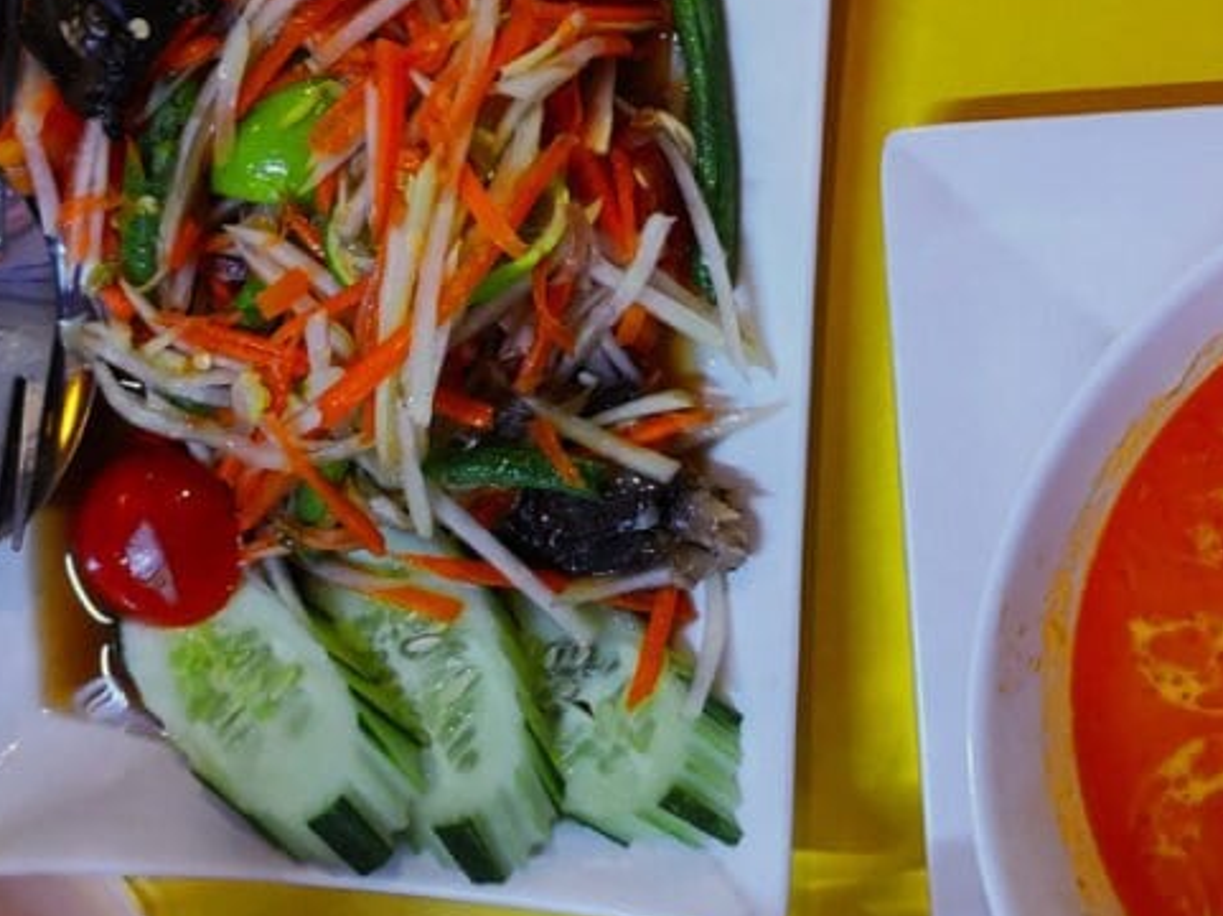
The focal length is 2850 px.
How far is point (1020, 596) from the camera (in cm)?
47.3
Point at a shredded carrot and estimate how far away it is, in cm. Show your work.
Position in the image: (387, 131)
Endpoints: (382, 245), (390, 41)
Size in pixels = sqrt((390 - 382)^2 + (245 - 41)^2) = 204 px
Real size: about 3.9 cm
Distance from the camera = focal length * real size / size in pixels = 2850 * 3.9 / 204 = 54.5 cm
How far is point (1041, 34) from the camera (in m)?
0.569
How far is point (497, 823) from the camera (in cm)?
53.4
